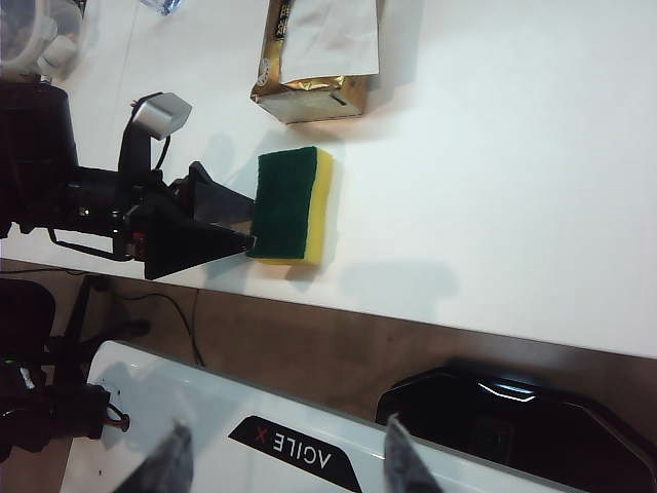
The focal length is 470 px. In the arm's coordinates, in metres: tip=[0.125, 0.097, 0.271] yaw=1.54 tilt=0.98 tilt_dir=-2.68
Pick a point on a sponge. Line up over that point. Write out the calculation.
Sponge: at (293, 177)
Where the gripper would land: (643, 387)
Gap right in the picture ≈ -0.194 m
Gap up in the picture ≈ 0.183 m
Picture right, in the arm's axes = (cos(yaw), sin(yaw)) = (cos(1.54), sin(1.54)) = (0.031, 1.000)
Picture up, in the arm's axes = (-sin(yaw), cos(yaw)) = (-1.000, 0.031)
Move = gap right × picture right + gap up × picture up = -0.194 × (0.031, 1.000) + 0.183 × (-1.000, 0.031) = (-0.189, -0.188) m
New position = tip + move = (0.125, 0.097) + (-0.189, -0.188) = (-0.064, -0.091) m
Length of the move = √((-0.189)² + (-0.188)²) = 0.267 m
Lined up before the move (within 0.02 m)? 0.267 ≥ 0.02, so no
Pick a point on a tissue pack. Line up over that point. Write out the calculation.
Tissue pack: at (334, 97)
Where the gripper would land: (643, 387)
Gap right in the picture ≈ -0.140 m
Gap up in the picture ≈ 0.240 m
Picture right, in the arm's axes = (cos(yaw), sin(yaw)) = (cos(1.54), sin(1.54)) = (0.031, 1.000)
Picture up, in the arm's axes = (-sin(yaw), cos(yaw)) = (-1.000, 0.031)
Move = gap right × picture right + gap up × picture up = -0.140 × (0.031, 1.000) + 0.240 × (-1.000, 0.031) = (-0.244, -0.133) m
New position = tip + move = (0.125, 0.097) + (-0.244, -0.133) = (-0.119, -0.036) m
Length of the move = √((-0.244)² + (-0.133)²) = 0.278 m
Lined up before the move (within 0.02 m)? 0.278 ≥ 0.02, so no
